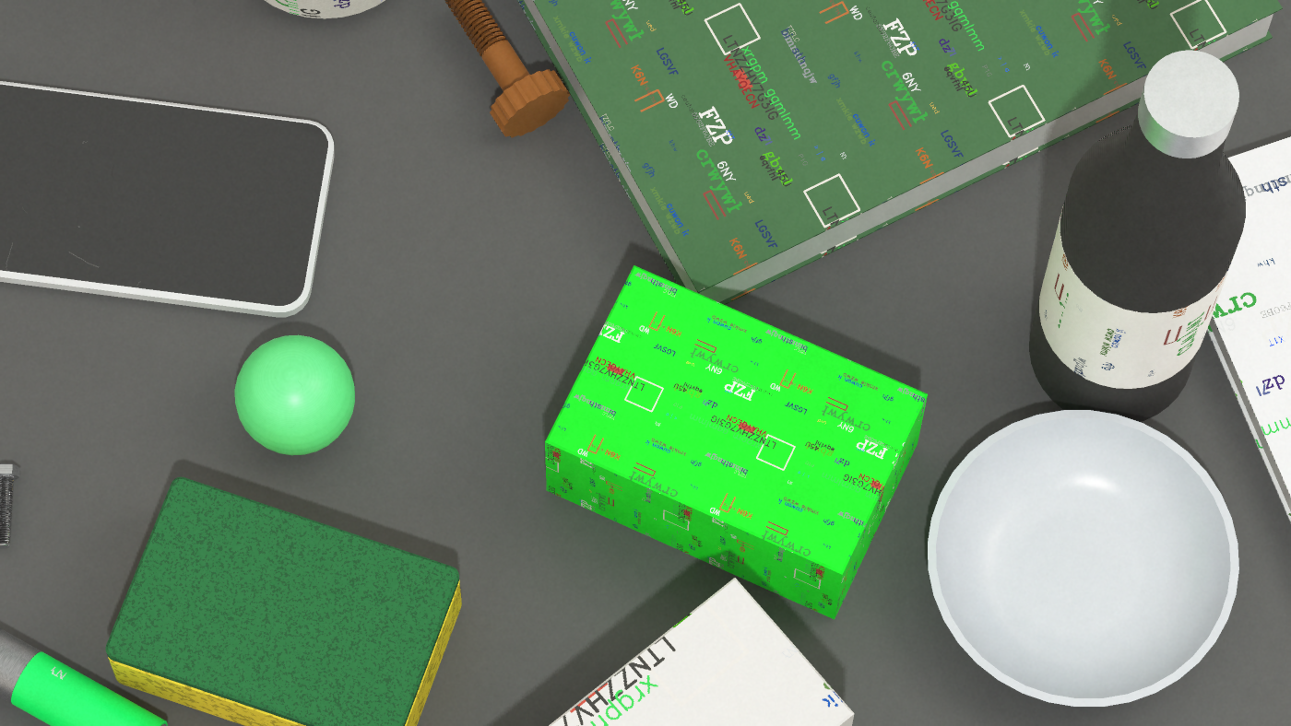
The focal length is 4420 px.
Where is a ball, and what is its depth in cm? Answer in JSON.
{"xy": [294, 394], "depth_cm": 155.3}
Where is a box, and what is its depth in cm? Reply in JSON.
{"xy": [733, 441], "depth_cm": 153.4}
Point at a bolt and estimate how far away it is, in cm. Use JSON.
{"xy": [5, 500], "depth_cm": 157.6}
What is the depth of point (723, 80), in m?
1.612
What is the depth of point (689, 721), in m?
1.474
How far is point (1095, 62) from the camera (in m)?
1.616
